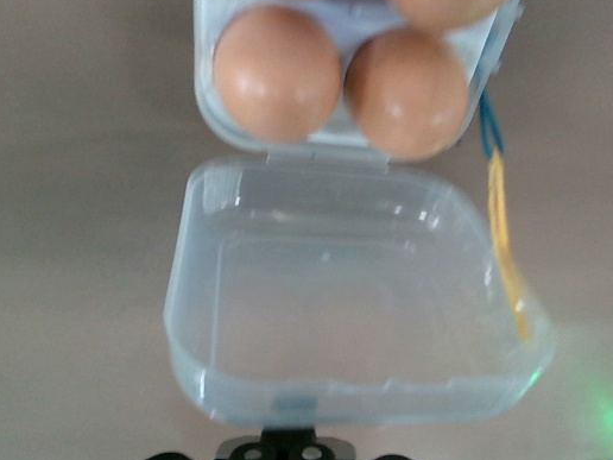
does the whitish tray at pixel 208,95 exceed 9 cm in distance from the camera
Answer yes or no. Yes.
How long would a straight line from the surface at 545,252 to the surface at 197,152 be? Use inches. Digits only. 8
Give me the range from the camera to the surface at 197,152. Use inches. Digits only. 8
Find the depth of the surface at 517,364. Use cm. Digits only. 13
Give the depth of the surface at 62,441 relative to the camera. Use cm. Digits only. 37
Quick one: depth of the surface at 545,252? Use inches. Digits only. 11
